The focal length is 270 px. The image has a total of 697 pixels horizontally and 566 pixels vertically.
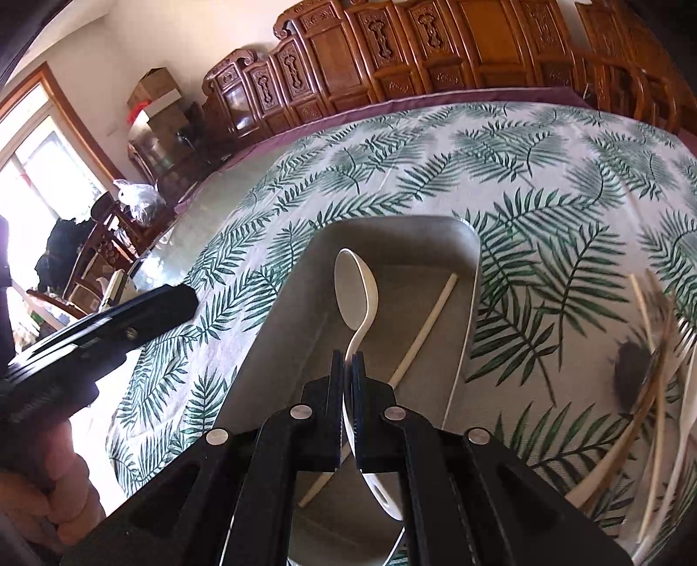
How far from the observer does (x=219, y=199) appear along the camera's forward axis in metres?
0.57

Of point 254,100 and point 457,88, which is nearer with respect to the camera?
point 457,88

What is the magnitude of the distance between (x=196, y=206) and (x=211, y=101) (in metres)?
1.27

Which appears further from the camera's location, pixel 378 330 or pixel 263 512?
pixel 378 330

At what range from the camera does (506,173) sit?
0.765ft

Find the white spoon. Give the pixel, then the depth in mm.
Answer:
(355, 292), 159 mm

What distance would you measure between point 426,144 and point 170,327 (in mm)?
376

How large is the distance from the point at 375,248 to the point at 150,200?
5.908 ft

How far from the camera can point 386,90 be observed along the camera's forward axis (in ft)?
2.97

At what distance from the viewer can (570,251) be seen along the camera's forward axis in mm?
155

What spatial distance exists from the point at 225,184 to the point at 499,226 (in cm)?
68.1

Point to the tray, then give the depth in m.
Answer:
[279, 314], 0.173 m

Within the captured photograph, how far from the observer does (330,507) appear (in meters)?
0.13

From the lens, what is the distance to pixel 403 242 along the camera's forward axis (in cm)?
18.5

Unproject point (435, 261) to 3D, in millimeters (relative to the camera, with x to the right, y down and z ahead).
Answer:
(64, -24, 186)

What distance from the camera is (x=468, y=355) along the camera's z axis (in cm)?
14.8

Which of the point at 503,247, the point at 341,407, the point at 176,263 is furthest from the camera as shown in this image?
the point at 176,263

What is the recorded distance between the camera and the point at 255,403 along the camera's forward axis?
6.17 inches

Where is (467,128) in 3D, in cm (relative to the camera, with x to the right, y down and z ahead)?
(18.3, -25.1, 32.0)
